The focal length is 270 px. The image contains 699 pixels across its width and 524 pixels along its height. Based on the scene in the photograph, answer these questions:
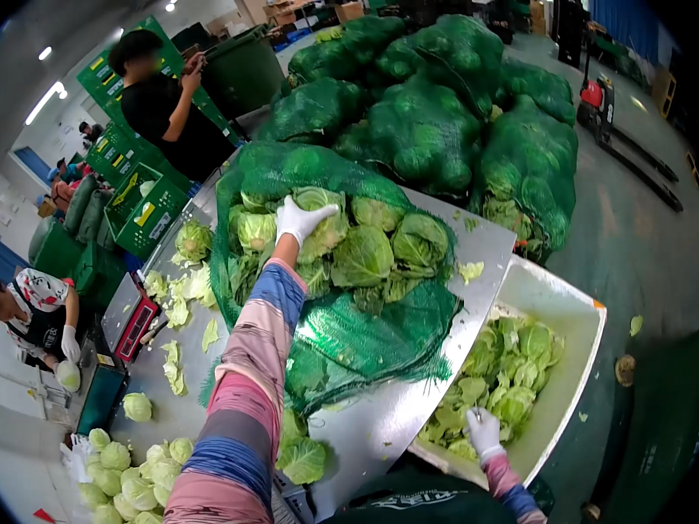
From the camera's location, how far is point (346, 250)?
0.604 meters

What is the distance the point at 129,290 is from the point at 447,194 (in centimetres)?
130.4

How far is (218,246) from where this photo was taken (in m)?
0.692

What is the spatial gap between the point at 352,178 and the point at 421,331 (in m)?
0.418

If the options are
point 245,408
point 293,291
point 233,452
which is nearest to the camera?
point 233,452

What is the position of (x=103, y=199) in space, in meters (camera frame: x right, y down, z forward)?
(-2.638, -0.695, 1.911)

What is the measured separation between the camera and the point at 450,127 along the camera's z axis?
84.6cm

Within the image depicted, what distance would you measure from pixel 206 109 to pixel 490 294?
2897 millimetres

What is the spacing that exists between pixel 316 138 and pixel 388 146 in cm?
34.4

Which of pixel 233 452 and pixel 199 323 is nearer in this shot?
pixel 233 452

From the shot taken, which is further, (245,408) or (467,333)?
(467,333)

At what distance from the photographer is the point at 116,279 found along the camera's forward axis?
1.628 metres

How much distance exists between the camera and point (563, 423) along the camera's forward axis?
47.1cm

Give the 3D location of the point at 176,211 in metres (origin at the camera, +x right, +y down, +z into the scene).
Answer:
(-0.855, -0.258, 1.115)

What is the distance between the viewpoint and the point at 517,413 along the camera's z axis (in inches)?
27.34

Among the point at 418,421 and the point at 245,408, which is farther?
the point at 418,421

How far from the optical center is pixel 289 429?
562 millimetres

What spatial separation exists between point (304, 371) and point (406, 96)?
99.6 centimetres

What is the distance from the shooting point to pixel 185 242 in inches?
32.49

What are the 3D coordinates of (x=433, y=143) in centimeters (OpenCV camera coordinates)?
(30.0, -41.9, 85.4)

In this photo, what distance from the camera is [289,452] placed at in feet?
1.705

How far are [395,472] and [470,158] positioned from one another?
106.3cm

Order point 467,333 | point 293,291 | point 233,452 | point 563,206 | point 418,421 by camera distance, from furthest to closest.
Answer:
point 563,206 → point 467,333 → point 418,421 → point 293,291 → point 233,452
